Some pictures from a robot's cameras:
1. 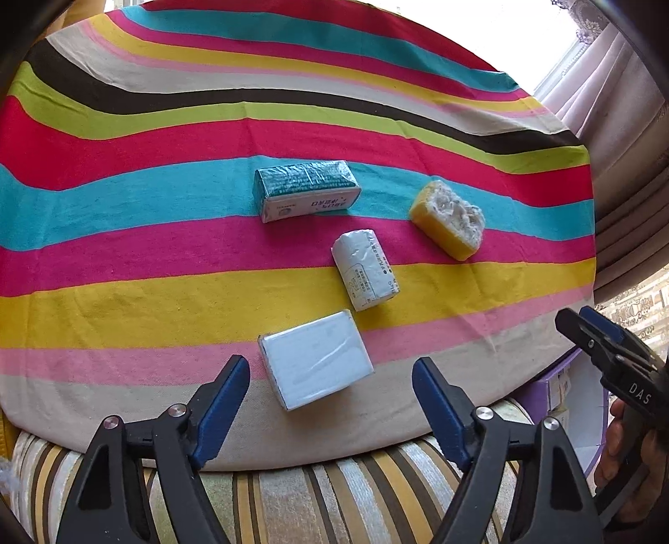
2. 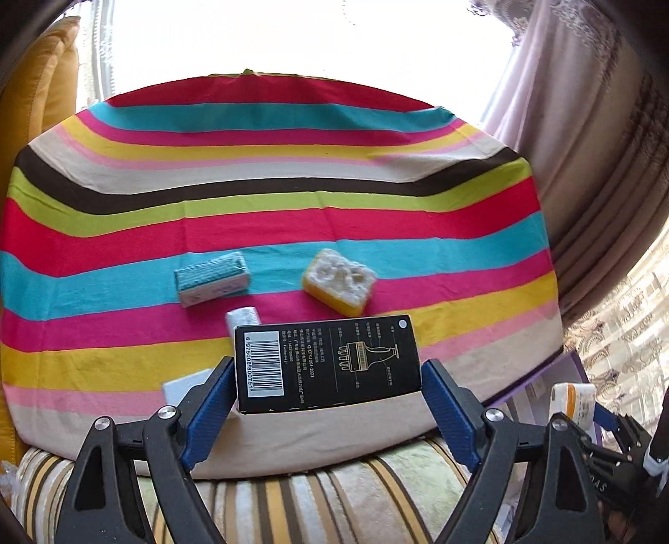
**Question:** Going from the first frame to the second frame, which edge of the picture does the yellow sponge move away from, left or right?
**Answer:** right

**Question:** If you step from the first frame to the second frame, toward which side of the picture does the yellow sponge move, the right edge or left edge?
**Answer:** left edge

